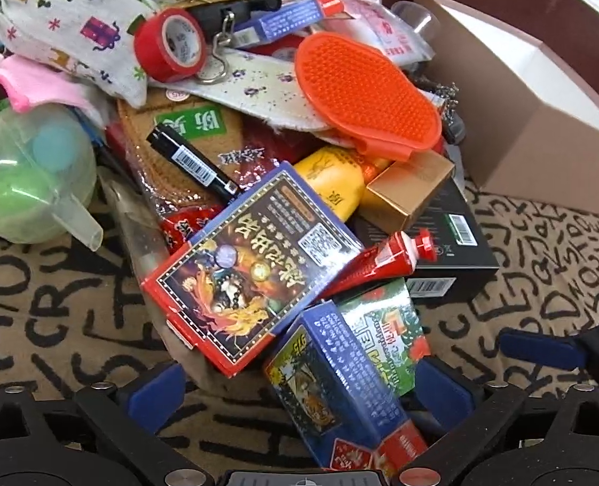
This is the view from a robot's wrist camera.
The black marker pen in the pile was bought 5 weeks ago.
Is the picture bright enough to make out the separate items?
Yes, it is lit well enough to tell the items apart.
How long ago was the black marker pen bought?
It was bought 5 weeks ago.
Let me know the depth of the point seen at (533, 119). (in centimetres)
approximately 30.0 cm
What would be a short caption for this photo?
Pile of assorted household items
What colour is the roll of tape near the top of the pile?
The roll of tape is red.
